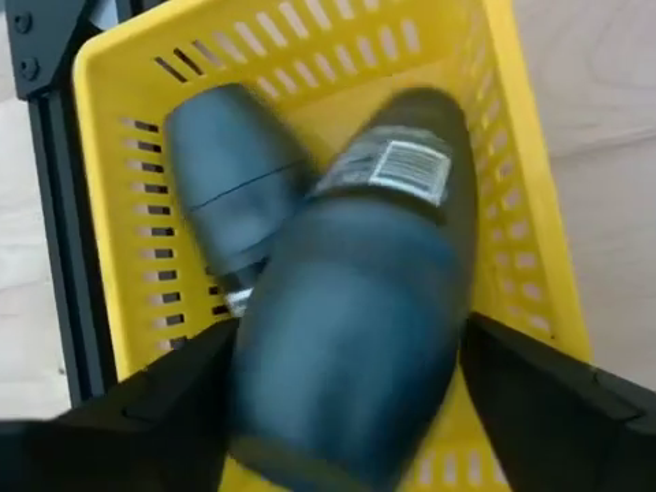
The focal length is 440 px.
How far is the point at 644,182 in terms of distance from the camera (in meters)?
0.13

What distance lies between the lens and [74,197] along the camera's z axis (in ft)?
0.56

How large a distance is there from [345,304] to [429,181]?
3.6 centimetres

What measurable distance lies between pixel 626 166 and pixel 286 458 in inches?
4.88

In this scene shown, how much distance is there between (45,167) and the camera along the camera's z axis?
0.17 metres

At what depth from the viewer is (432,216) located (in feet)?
0.29

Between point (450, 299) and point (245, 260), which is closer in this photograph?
point (450, 299)

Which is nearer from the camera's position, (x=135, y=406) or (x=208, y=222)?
(x=135, y=406)

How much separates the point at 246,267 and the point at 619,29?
0.13 meters

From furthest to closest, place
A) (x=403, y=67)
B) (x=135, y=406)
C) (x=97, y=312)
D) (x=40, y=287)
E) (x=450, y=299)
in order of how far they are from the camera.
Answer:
(x=40, y=287), (x=97, y=312), (x=403, y=67), (x=450, y=299), (x=135, y=406)

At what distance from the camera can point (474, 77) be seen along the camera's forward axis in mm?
111

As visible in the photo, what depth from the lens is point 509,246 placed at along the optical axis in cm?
11.0

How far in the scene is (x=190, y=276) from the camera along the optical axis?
145 millimetres

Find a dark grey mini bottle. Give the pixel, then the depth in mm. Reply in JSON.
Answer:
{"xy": [345, 315], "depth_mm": 76}

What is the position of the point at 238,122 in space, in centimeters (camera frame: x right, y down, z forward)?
(-2.6, -3.6, 12.8)

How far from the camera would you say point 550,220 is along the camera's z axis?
0.09m

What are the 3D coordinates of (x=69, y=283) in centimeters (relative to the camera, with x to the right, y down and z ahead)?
(-10.3, 1.5, 17.0)

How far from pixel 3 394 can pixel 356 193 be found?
0.23 m
